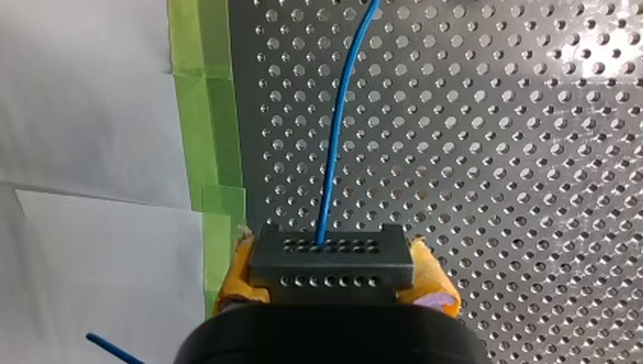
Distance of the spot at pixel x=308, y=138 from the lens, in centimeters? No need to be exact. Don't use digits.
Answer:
Thirty-eight centimetres
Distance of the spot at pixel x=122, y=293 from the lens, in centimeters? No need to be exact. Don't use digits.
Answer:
Forty-seven centimetres
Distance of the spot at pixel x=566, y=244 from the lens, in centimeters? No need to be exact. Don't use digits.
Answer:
Thirty-eight centimetres
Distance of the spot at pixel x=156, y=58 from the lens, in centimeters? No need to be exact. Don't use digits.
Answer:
Thirty-eight centimetres
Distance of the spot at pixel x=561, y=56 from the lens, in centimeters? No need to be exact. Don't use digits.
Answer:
Thirty-three centimetres
